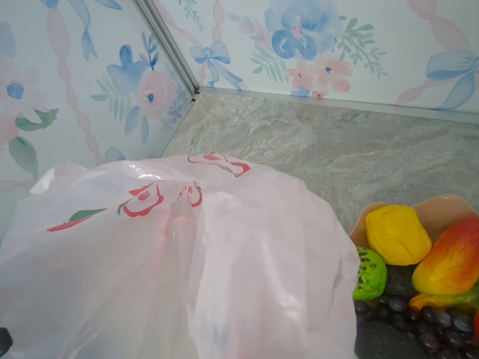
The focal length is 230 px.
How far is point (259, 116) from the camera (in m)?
0.631
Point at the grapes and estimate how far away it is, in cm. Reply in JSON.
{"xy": [446, 322], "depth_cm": 27.5}
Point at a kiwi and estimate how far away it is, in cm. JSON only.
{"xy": [371, 272], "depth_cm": 29.9}
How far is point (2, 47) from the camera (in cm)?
44.4
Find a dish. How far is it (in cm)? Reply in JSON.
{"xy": [447, 202], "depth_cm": 33.0}
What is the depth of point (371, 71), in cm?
47.0
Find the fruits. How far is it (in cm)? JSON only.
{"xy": [447, 289], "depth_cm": 27.5}
